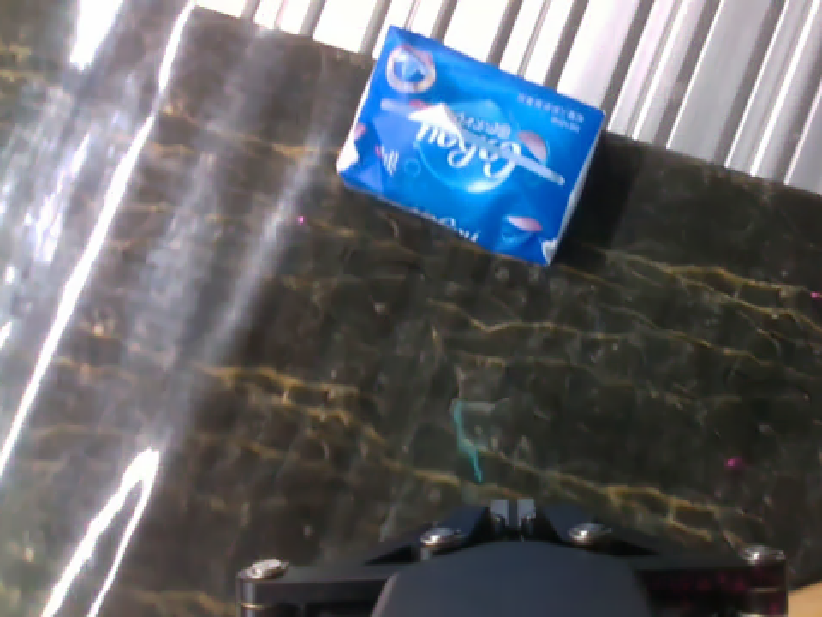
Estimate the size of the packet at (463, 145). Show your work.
Real size ≈ 13.7 cm
Edges: (362, 102), (578, 194)
Apparent size = √((578 − 362)² + (194 − 102)²) = 235 px
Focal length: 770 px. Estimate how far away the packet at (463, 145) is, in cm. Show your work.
Distance from the camera = focal length × real size / apparent size = 770 × 13.7 / 235 = 44.9 cm
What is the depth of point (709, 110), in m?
0.503
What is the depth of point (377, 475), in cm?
49.4
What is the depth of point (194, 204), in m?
0.498
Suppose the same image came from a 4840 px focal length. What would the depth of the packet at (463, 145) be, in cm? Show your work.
Distance from the camera = focal length × real size / apparent size = 4840 × 13.7 / 235 = 282.2 cm
